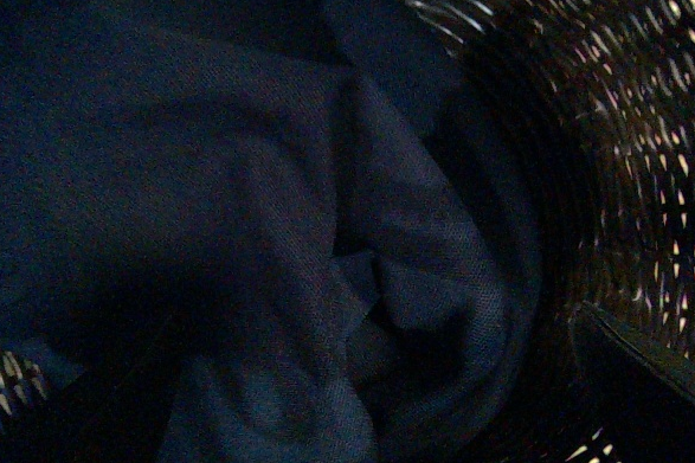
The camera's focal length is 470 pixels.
Quick check: is the clothes at (240, 194) more than 6.3 centimeters away from the fingertips on the gripper, as the crow flies?
Answer:
Nope
Would the gripper fingertips be able to reach the woven basket at (610, 98) by moving at most 12 centimeters in a straight line?
Answer:
Nope
